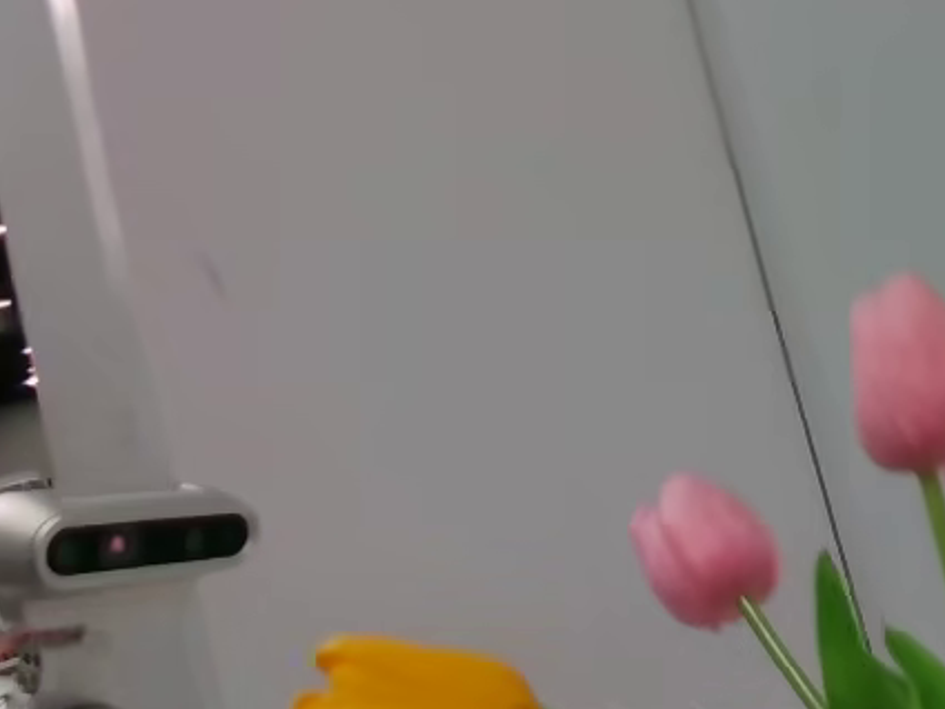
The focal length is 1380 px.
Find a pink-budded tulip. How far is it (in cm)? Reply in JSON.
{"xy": [703, 547], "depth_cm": 37.6}
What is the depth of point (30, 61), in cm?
106.1
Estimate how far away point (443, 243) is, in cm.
83.5
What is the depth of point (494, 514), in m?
0.83
